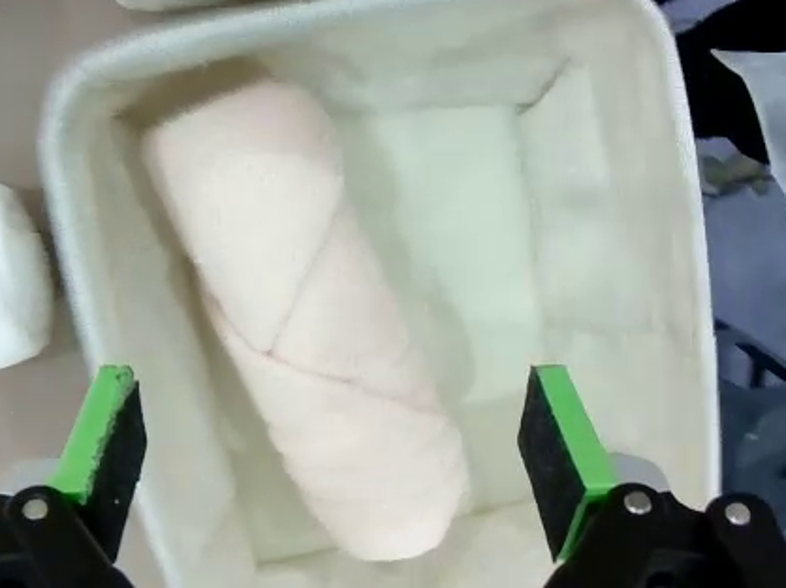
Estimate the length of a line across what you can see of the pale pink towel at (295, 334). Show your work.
Real size ~ 6.9 cm
Edge pixels: (233, 360), (391, 295)
Size in the image = sqrt((391 - 233)**2 + (360 - 295)**2) = 171 px
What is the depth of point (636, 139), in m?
0.263
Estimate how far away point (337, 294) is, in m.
0.260
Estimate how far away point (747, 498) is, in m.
0.092
